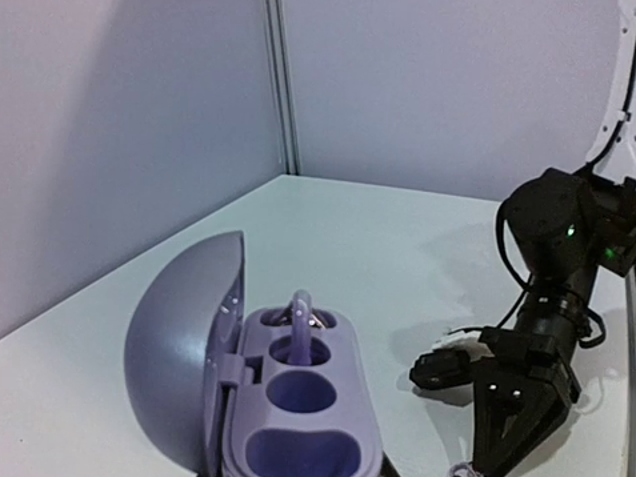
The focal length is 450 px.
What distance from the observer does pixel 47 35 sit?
1.617 feet

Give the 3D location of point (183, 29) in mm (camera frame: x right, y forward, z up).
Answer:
(-229, 699, 359)

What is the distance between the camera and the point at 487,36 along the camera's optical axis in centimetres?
71.0

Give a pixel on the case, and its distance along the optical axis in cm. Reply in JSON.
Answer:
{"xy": [300, 455], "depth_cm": 7.0}

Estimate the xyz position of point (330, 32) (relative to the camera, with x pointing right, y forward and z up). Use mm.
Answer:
(27, 859, 419)

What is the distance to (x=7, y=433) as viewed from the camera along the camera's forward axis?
0.35 m

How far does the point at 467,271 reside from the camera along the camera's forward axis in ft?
1.90

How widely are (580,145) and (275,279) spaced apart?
1.900ft

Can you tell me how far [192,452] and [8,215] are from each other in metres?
0.58

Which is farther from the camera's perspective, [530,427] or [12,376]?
[12,376]

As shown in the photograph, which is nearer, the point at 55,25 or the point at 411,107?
the point at 55,25

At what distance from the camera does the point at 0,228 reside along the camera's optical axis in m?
0.49

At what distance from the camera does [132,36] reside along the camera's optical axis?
0.62m

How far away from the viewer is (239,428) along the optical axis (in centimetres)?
6.9

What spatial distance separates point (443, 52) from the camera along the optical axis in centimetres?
76.5

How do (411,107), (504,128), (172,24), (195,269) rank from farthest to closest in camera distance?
1. (411,107)
2. (504,128)
3. (172,24)
4. (195,269)

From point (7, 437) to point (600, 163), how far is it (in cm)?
61.9

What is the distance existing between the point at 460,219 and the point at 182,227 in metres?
0.48
